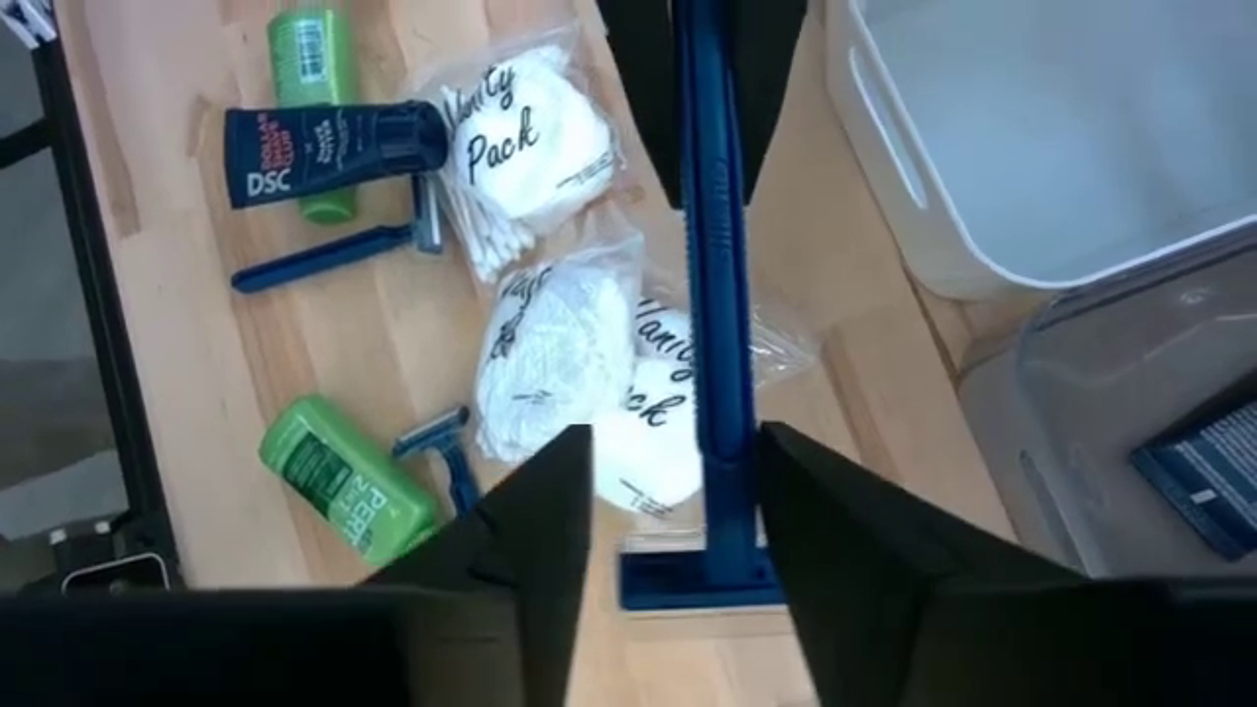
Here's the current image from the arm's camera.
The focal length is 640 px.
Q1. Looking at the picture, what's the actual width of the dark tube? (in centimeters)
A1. 3.4 cm

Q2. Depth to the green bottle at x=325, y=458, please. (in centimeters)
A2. 27.1 cm

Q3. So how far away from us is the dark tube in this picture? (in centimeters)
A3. 27.4 cm

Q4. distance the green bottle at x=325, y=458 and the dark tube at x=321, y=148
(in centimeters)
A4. 13.3 cm

